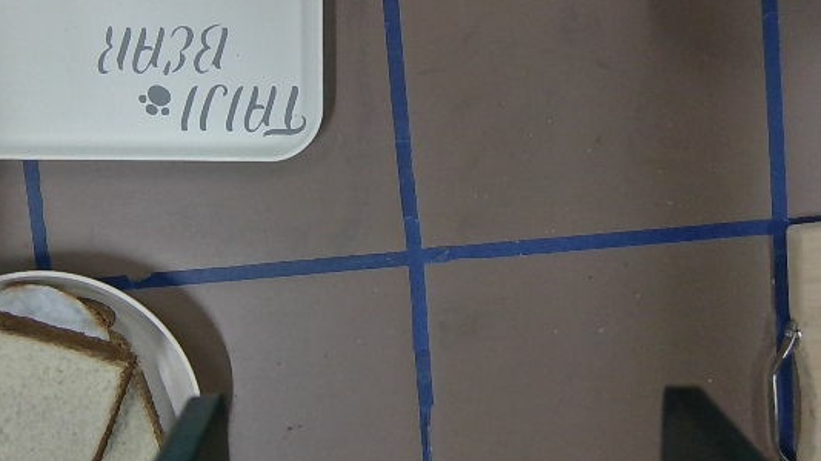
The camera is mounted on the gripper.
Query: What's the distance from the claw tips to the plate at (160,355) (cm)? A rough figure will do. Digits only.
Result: 37
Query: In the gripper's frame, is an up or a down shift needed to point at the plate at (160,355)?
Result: down
